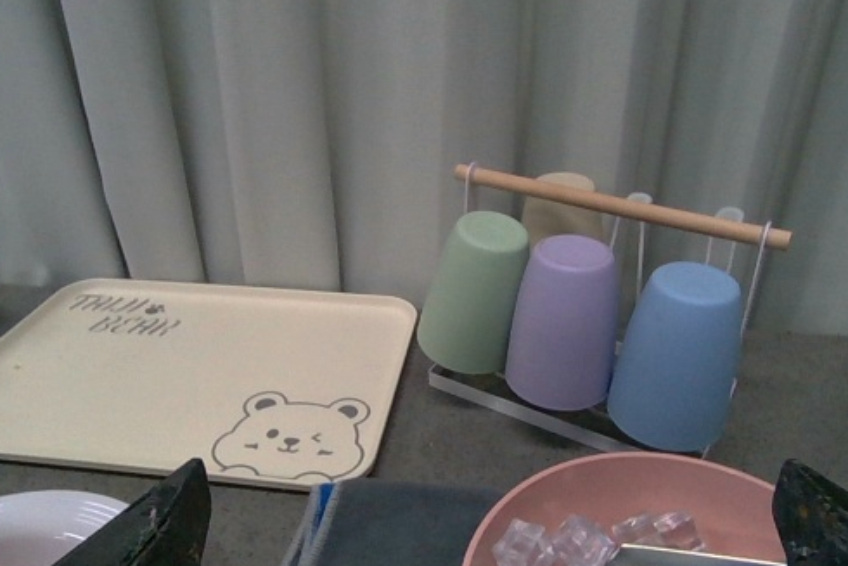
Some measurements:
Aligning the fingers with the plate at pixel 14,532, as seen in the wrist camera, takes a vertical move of 10.2 inches down.
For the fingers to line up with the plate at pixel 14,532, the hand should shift 10.4 inches to the left.
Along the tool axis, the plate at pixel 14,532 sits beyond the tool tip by 9.0 inches.
